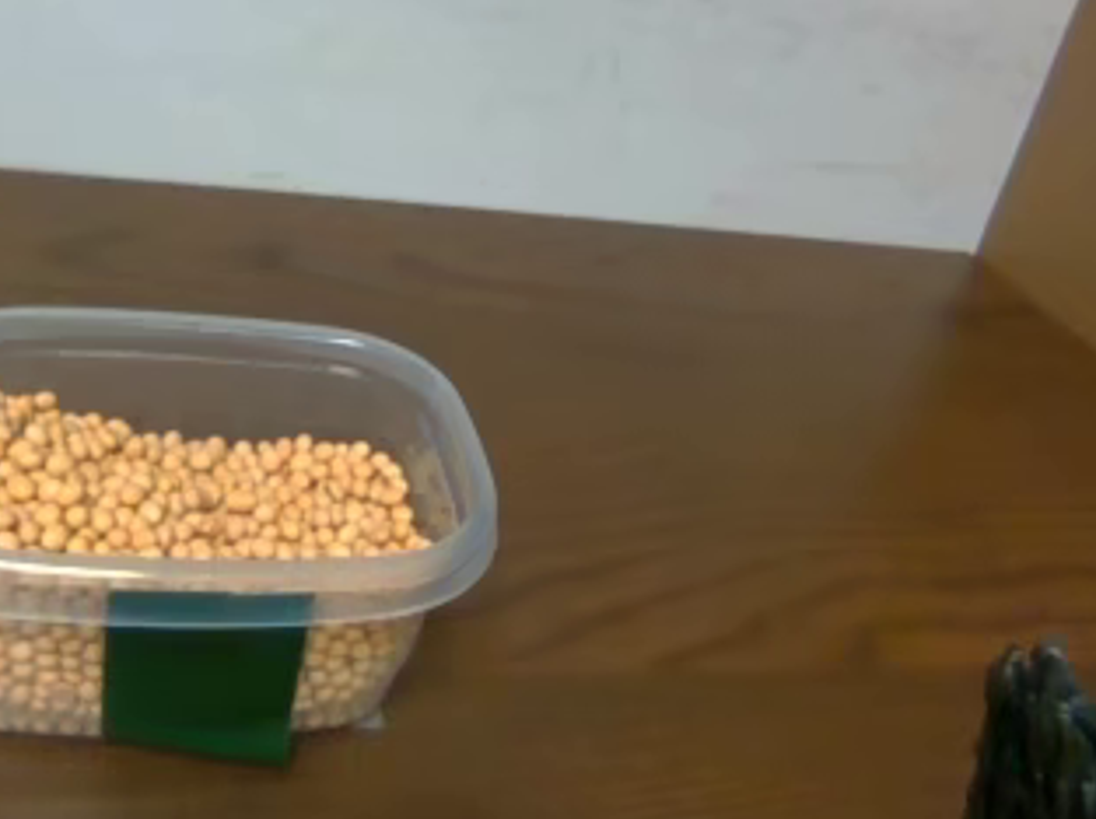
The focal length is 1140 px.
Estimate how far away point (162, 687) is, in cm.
27.5
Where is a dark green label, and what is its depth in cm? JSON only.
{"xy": [204, 645], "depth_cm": 26.6}
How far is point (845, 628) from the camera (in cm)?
37.9
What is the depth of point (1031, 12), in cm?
63.7
